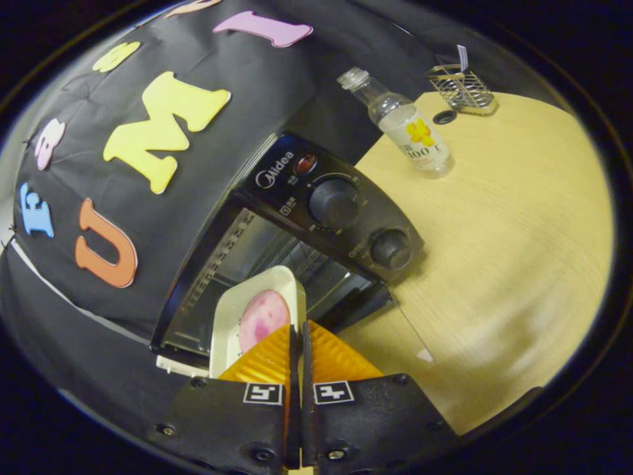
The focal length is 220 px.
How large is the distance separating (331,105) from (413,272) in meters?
0.501

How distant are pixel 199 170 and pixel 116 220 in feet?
1.085

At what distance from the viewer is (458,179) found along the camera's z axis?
227mm

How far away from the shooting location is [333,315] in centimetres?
23.6

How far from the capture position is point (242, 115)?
421 mm

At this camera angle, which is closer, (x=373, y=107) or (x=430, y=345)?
(x=430, y=345)

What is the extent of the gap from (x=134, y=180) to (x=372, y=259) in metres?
0.628

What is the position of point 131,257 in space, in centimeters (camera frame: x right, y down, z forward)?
(-58.5, 7.0, 48.5)

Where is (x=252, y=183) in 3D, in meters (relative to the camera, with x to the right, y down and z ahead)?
(-0.039, -0.039, 0.125)

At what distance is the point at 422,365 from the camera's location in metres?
0.148

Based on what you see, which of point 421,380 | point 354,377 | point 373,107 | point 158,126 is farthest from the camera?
point 158,126

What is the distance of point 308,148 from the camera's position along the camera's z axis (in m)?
0.123

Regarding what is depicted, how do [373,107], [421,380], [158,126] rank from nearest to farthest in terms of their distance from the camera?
1. [421,380]
2. [373,107]
3. [158,126]

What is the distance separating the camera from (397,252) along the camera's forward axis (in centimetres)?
17.1

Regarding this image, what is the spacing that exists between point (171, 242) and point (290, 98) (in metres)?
0.561

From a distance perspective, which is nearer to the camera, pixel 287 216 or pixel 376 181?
pixel 287 216

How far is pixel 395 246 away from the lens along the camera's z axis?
171 mm

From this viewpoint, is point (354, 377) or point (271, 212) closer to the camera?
point (354, 377)

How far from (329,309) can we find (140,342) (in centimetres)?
85.8

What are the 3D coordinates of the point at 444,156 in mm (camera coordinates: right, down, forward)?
(173, -122, 225)

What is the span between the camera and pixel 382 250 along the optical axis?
0.173 m

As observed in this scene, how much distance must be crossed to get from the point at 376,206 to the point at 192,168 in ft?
1.629

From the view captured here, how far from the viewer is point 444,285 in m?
0.183
